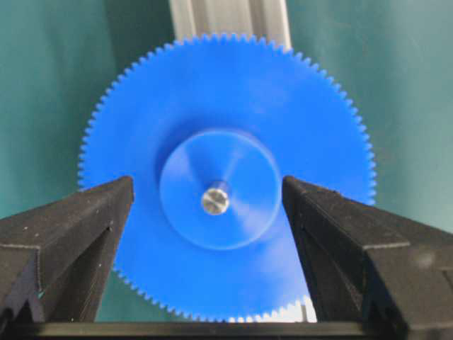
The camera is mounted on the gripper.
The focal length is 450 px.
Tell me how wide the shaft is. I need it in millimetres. Close to 12 mm.
